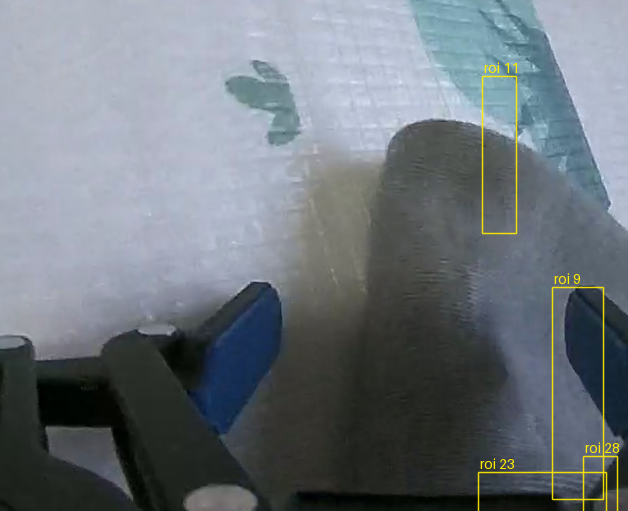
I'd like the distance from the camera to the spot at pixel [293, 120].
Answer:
Depth: 18.8 centimetres.
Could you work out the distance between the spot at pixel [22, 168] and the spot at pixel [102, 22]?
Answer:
My estimate is 4.5 centimetres.
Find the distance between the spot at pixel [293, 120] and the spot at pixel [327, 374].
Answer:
7.0 centimetres
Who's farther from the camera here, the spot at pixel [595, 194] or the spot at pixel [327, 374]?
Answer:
The farther one is the spot at pixel [595, 194].
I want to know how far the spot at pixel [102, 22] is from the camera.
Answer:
Roughly 15.8 centimetres.
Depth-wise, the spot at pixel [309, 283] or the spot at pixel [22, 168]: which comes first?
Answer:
The spot at pixel [22, 168] is nearer the lens.
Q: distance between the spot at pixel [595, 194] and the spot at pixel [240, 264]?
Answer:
Somewhere around 18.1 centimetres.
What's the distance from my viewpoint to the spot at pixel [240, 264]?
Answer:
I'd say 16.6 centimetres.
